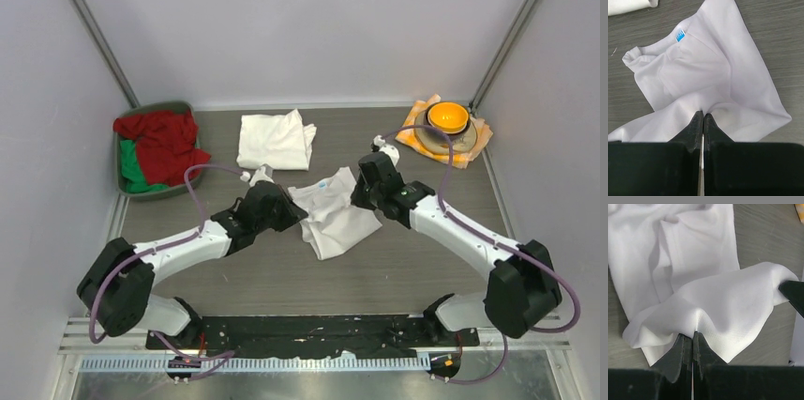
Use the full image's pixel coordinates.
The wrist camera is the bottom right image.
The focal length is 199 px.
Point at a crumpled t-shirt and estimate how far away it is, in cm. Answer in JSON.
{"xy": [685, 254], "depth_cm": 23.9}
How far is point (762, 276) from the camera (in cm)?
19.6
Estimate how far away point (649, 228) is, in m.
0.209
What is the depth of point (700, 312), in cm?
15.1
